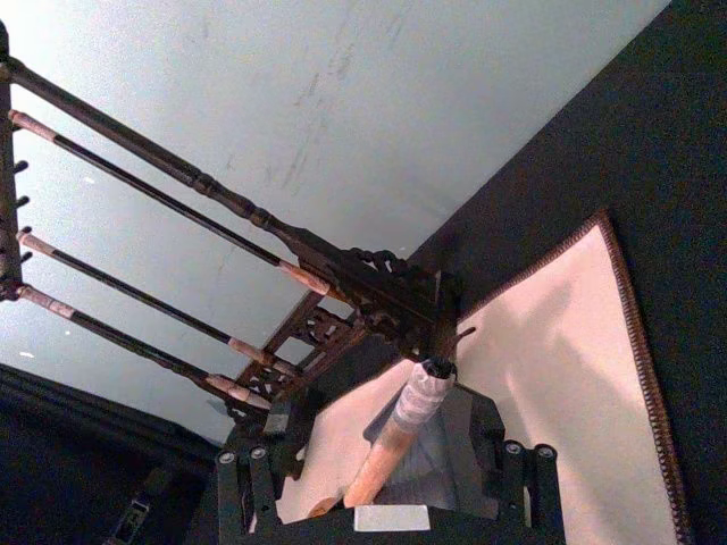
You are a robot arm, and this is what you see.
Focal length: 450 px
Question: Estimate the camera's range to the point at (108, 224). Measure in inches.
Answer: 22.8 inches

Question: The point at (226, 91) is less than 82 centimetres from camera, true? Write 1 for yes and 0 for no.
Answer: 1

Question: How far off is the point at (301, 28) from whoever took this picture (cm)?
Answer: 35.8 centimetres

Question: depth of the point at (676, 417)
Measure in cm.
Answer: 16.3 centimetres

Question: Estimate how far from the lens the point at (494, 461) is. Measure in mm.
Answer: 140 millimetres

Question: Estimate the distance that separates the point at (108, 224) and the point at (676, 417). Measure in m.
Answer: 0.620 metres

